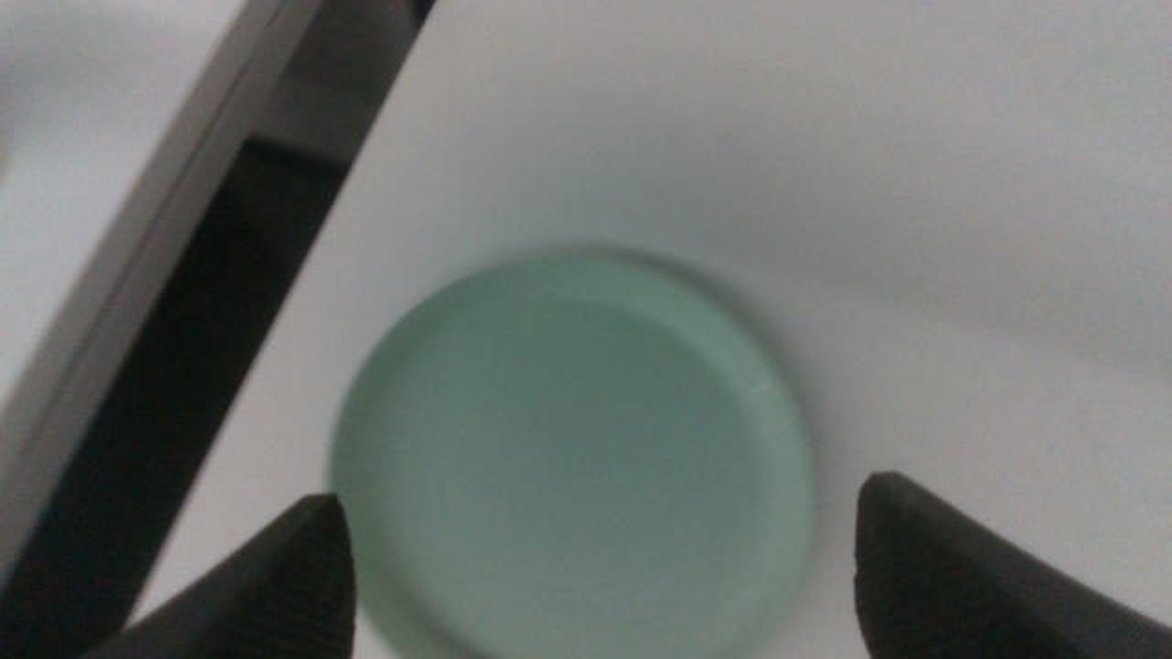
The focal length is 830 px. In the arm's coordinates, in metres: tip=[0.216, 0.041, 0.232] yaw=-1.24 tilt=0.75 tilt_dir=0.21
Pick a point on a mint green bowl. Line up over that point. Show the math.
Mint green bowl: at (572, 473)
Where the gripper would land: (547, 620)
Offset right in the picture ≈ 0.011 m
Offset up in the picture ≈ 0.056 m
Picture right, in the arm's axes = (cos(yaw), sin(yaw)) = (cos(-1.24), sin(-1.24)) = (0.325, -0.946)
Picture up, in the arm's axes = (-sin(yaw), cos(yaw)) = (0.946, 0.325)
Move = offset right * picture right + offset up * picture up = 0.011 * (0.325, -0.946) + 0.056 * (0.946, 0.325) = (0.057, 0.008) m
Goal = tip + move = (0.216, 0.041) + (0.057, 0.008) = (0.273, 0.049) m
Length of the move = sqrt(0.057^2 + 0.008^2) = 0.058 m
Lined up to begin with (within 0.02 m)? 0.058 >= 0.02, so no
